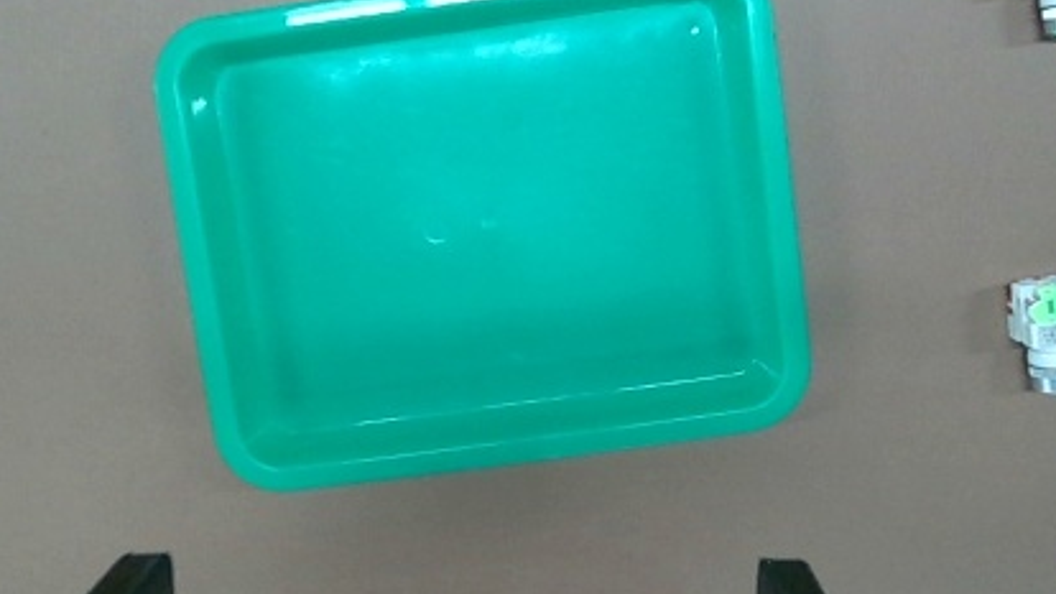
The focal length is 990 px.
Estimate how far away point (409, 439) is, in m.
0.564
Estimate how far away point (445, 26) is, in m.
0.550
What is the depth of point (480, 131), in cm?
56.0
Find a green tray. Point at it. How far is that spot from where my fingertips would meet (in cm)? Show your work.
Where the fingertips would meet: pixel (468, 580), depth ≈ 16.4 cm
Green tray: pixel (485, 210), depth ≈ 56.6 cm
Forward = object depth - fingertip depth = 56.6 - 16.4 = 40.2 cm
Right of the fingertips ≈ -1.5 cm
Down from the fingertips ≈ -6.1 cm
Straight-line distance = √(forward² + right² + down²) = √(40.2² + (-1.5)² + (-6.1)²) = 40.7 cm
